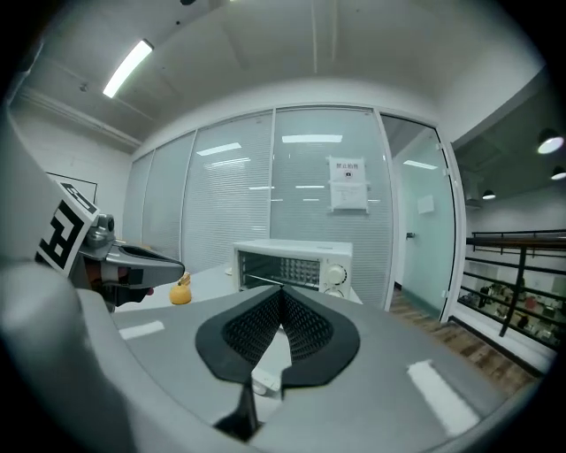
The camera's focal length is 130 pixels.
Q: Of the surface at x=182, y=189 and the surface at x=362, y=274, which has the smaller depth?
A: The surface at x=362, y=274 is in front.
Q: Estimate the distance between the camera and the surface at x=363, y=218. Round it.
A: Estimated at 100 centimeters.
Q: Which is nearer to the camera, would you say: the surface at x=252, y=218 or the surface at x=247, y=283?
A: The surface at x=247, y=283, it seems.
Q: What's the distance from my viewpoint to the surface at x=283, y=238? Round it.
A: The depth is 111 centimeters.
Q: Judging from the image, how far is the surface at x=283, y=238 from the surface at x=247, y=283? Round it.
A: approx 63 centimeters
Q: Could you work out the distance between the surface at x=182, y=189 and the surface at x=252, y=218? Round it.
A: About 103 centimeters, straight-line.
Q: Give me the depth of the surface at x=355, y=233. Round it.
A: It's about 100 centimeters away.
